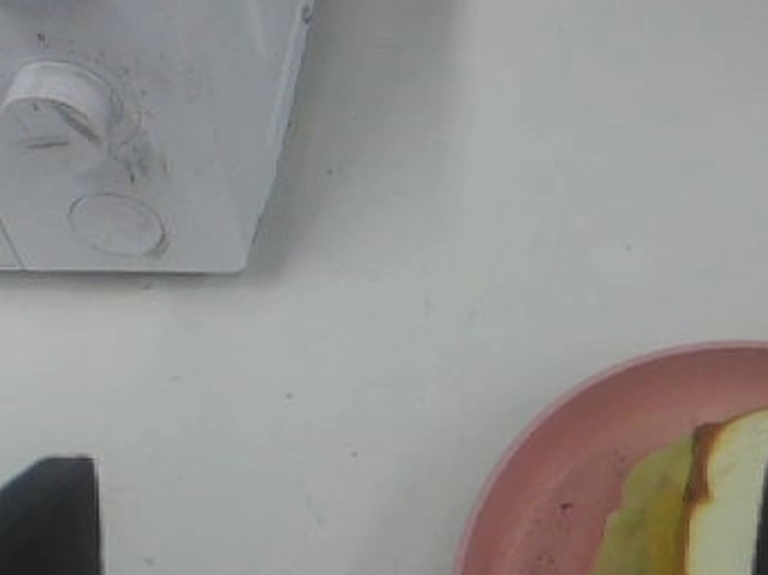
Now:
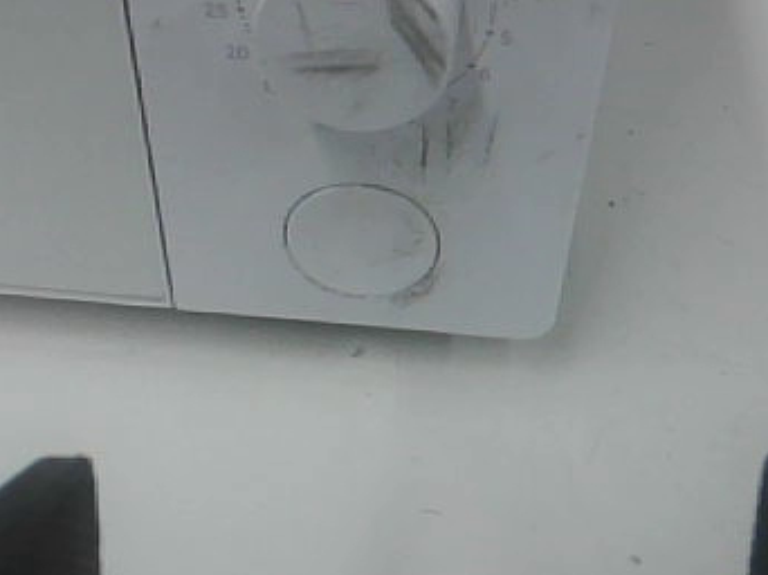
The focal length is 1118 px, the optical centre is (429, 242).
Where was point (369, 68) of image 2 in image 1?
[64, 143]
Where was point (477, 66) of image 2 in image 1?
[140, 129]
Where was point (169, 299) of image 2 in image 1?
[19, 265]
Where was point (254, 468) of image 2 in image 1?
[75, 360]
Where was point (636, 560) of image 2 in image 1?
[290, 395]
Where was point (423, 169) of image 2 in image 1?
[134, 183]
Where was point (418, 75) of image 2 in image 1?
[90, 145]
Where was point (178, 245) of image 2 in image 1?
[14, 234]
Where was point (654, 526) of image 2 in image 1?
[306, 376]
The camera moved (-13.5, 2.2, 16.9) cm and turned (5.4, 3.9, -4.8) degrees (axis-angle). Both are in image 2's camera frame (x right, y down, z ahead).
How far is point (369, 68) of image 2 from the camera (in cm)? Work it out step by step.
In image 1: (64, 143)
Lens distortion: small
Without the rotation = (64, 143) rotated by (-5.4, -3.9, 4.8) degrees = (-15, 213)
Shift in x = -15 - 369 = -384 px
Pixels from centre = -15 - 429 = -444 px
Depth = (focal length * move right - pixels from centre * move ahead) / shift = (1118 * (-13.5) - (-444) * 16.9) / (-384) = (-15093 - (-7503.6)) / (-384) = -7589.4 / (-384) = 19.8 cm
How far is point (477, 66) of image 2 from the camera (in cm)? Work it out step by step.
In image 1: (140, 129)
Lens distortion: small
Without the rotation = (140, 129) rotated by (-5.4, -3.9, 4.8) degrees = (66, 206)
Shift in x = 66 - 477 = -411 px
Pixels from centre = 66 - 429 = -363 px
Depth = (focal length * move right - pixels from centre * move ahead) / shift = (1118 * (-13.5) - (-363) * 16.9) / (-411) = (-15093 - (-6134.7)) / (-411) = -8958.3 / (-411) = 21.8 cm
